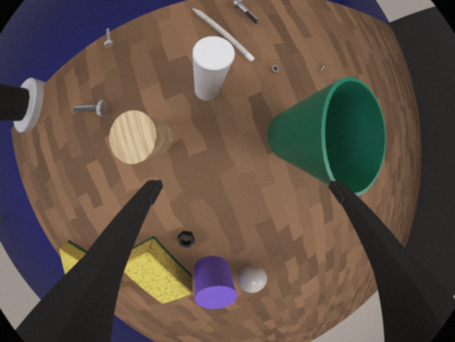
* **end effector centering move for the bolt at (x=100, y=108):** left by 6.1 inches; up by 1.6 inches
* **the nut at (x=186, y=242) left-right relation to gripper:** left
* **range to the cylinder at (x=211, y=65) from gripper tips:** 3.0 inches
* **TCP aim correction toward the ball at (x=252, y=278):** right by 0.8 inches; down by 6.7 inches
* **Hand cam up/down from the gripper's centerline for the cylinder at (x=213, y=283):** down
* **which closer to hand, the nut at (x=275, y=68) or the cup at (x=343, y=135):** the cup
